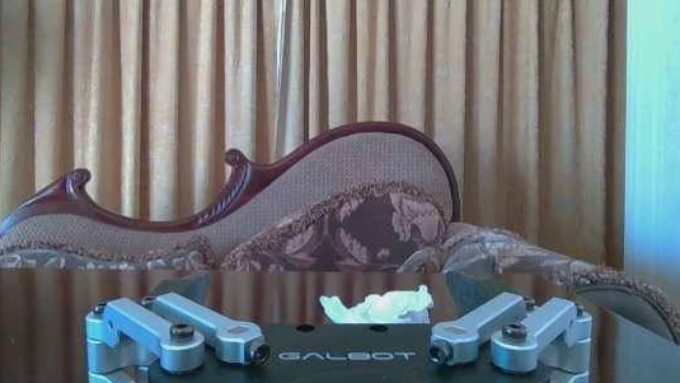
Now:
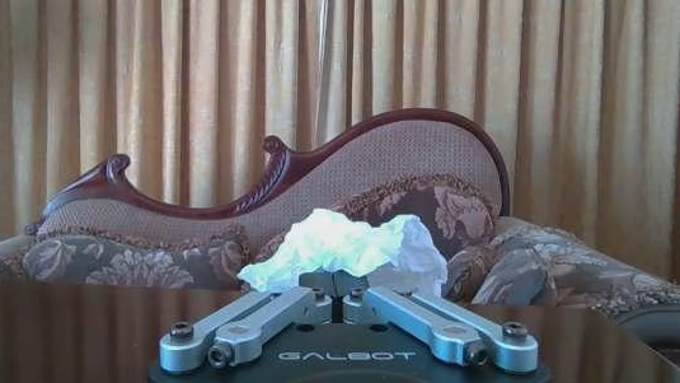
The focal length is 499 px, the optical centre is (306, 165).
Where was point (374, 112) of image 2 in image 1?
[331, 126]
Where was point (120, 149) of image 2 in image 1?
[77, 165]
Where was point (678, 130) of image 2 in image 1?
[606, 142]
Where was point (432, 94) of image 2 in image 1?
[385, 110]
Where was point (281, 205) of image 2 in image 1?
[243, 216]
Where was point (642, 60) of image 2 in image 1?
[573, 79]
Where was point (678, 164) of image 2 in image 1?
[607, 173]
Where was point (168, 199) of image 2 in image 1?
[128, 213]
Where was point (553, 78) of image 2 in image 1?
[495, 95]
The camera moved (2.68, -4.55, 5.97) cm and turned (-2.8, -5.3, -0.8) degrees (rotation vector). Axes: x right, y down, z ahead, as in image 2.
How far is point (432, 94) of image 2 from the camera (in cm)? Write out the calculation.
Match in image 1: (385, 110)
Lens distortion: small
With the camera's turn undone = (385, 110) rotated by (2.8, 5.3, 0.8) degrees = (435, 85)
Shift in y = 85 - 94 = -9 px, too small to triangulate
Depth by eye ≈ 220.6 cm
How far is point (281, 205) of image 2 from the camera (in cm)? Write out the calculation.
Match in image 1: (243, 216)
Lens distortion: small
With the camera's turn undone = (243, 216) rotated by (2.8, 5.3, 0.8) degrees = (289, 191)
Shift in y = 191 - 205 = -14 px
Pixels from centre = 191 - 165 = 26 px
Depth = (focal length × move down - pixels from centre × move ahead) / shift = (499 × (-4.55) - 26 × 5.97) / (-14) = (-2270.45 - 155.22) / (-14) = -2425.67 / (-14) = 173.3 cm
